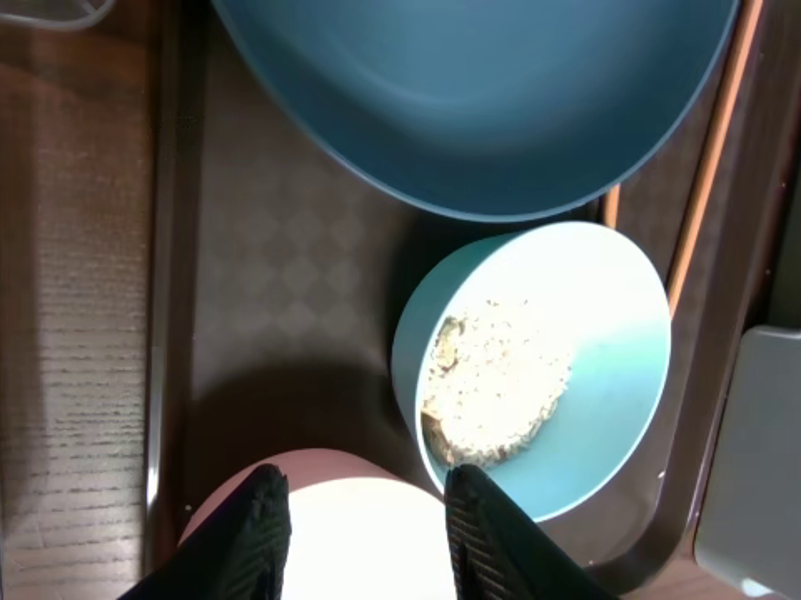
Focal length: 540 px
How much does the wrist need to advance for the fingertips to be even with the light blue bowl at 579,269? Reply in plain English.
Depth-wise, along the approach, the light blue bowl at 579,269 lies in front of the fingers by 13.7 cm.
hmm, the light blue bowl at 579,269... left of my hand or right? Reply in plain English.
To line up with the light blue bowl at 579,269, the gripper must shift right.
